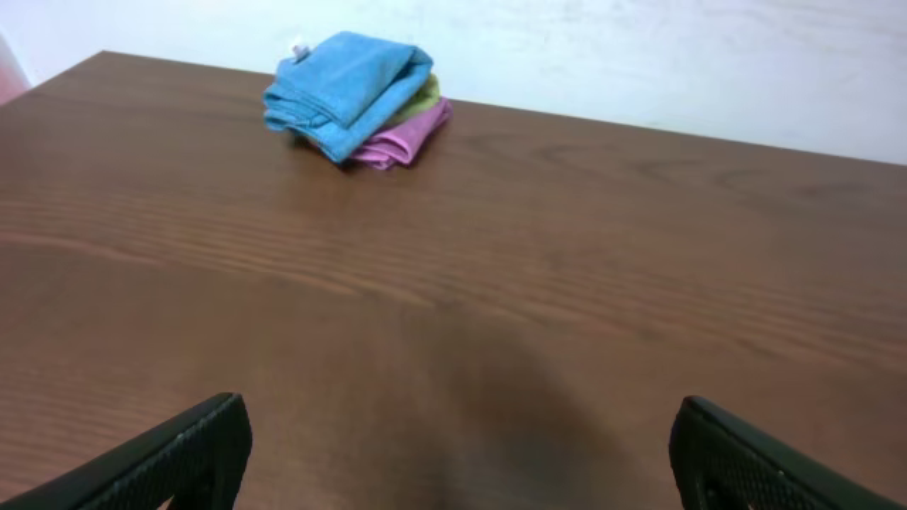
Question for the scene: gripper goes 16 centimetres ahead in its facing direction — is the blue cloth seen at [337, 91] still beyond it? yes
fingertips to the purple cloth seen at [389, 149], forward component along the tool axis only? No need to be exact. Roughly 40 centimetres.
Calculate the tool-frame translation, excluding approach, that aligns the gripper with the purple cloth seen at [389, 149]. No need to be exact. You'd move 7 centimetres to the left and 4 centimetres down.
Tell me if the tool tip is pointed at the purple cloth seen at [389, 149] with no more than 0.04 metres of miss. no
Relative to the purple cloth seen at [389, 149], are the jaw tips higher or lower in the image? The jaw tips are lower in the image.
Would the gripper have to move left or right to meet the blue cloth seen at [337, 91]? I'm going with left.
